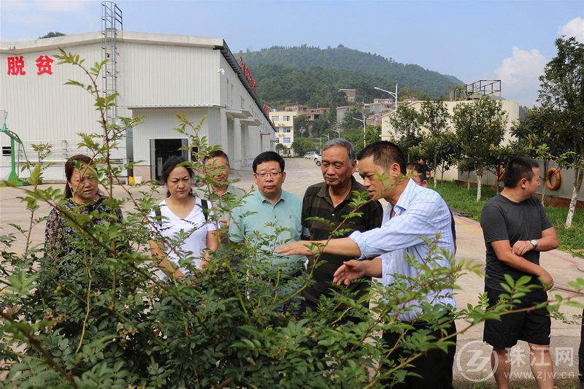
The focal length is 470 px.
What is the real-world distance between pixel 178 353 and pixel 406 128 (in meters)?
25.1

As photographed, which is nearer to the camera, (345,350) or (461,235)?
(345,350)

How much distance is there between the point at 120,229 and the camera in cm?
168

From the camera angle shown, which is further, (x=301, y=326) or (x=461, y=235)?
(x=461, y=235)

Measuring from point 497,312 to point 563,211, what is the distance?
12.4 metres

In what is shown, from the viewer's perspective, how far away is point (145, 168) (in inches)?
901

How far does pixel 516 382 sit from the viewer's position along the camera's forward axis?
133 inches

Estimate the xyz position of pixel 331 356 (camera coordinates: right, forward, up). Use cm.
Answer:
(13, 154, -53)

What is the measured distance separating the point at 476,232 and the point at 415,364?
8.61 meters

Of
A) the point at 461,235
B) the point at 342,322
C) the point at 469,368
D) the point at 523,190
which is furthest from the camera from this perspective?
the point at 461,235

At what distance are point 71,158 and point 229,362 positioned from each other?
1.28 m

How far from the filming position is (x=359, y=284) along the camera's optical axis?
283 centimetres

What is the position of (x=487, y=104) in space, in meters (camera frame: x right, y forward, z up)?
(6.79, 16.31, 3.15)

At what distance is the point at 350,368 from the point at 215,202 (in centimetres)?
101

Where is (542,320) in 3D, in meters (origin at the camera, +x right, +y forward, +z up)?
(1.52, 2.85, -0.77)

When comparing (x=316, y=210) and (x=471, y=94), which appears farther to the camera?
(x=471, y=94)

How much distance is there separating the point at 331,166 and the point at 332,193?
0.19 metres

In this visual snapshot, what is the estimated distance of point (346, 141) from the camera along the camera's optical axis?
3.12m

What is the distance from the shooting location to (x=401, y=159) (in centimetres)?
225

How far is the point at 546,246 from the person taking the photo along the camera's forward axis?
288cm

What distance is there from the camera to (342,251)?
192 cm

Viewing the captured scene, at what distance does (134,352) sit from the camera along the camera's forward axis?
5.50ft

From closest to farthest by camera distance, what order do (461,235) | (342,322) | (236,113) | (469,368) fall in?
1. (342,322)
2. (469,368)
3. (461,235)
4. (236,113)
